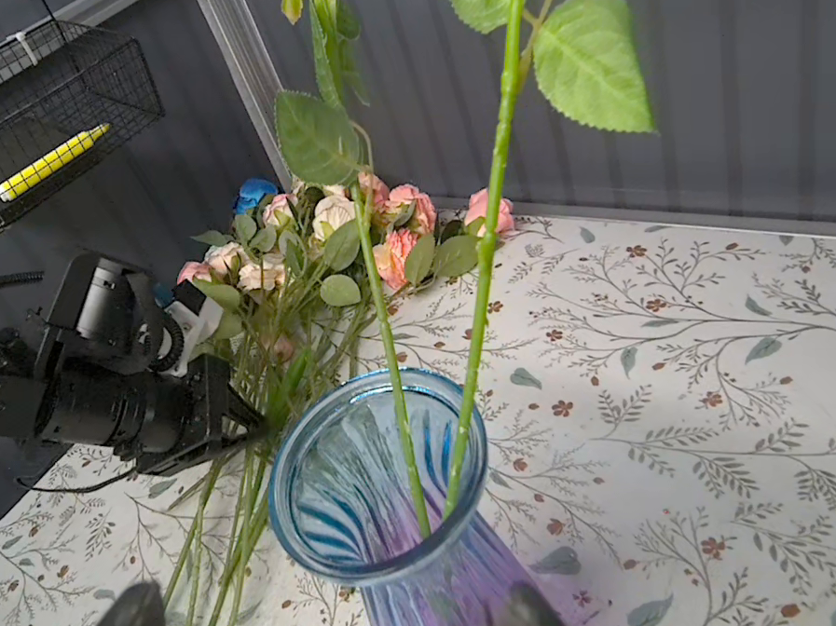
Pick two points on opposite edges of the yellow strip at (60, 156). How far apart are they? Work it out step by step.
Real size ≈ 12.2 cm
Edges: (0, 197), (108, 124)
Size in the image = √((108 − 0)² + (197 − 124)²) = 130 px
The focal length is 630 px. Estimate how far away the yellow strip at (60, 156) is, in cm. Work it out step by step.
Distance from the camera = focal length × real size / size in the image = 630 × 12.2 / 130 = 59.1 cm
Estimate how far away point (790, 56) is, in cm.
51.9
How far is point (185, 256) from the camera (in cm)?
89.9
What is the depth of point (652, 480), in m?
0.45
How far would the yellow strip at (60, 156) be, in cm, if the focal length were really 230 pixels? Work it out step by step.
Distance from the camera = focal length × real size / size in the image = 230 × 12.2 / 130 = 21.6 cm
